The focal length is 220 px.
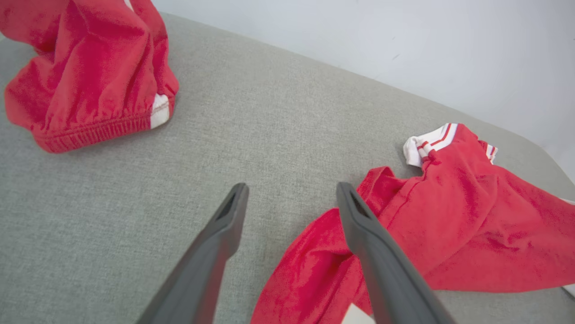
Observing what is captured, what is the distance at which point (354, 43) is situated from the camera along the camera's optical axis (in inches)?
20.93

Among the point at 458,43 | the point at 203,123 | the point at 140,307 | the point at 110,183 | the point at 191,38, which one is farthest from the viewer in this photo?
the point at 458,43

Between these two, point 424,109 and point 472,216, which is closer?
point 472,216

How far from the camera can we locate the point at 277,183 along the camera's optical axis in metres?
0.184

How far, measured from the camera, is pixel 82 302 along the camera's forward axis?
0.119 meters

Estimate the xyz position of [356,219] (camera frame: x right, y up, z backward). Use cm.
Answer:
(2.5, -2.2, -7.8)

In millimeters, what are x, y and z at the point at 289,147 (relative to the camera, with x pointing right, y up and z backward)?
(3, 7, -200)

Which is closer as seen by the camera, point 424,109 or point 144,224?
point 144,224

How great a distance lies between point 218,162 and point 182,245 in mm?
67

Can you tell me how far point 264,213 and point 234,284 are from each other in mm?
51

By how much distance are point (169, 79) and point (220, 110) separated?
0.048 m

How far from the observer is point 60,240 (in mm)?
129

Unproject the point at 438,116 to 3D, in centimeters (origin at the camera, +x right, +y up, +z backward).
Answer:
(22.1, 5.8, -31.5)

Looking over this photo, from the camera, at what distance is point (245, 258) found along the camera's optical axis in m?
0.153

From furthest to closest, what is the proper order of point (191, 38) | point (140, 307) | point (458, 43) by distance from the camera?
point (458, 43) → point (191, 38) → point (140, 307)

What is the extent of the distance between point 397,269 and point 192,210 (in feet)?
0.458

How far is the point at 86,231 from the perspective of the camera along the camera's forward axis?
0.135m

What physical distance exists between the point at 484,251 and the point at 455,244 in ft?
0.161

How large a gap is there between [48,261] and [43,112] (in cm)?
9.7

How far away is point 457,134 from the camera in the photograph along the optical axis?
237 mm

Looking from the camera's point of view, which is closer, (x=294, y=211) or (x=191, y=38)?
(x=294, y=211)

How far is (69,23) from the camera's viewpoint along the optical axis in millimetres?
149

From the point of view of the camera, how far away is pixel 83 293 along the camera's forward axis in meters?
0.121
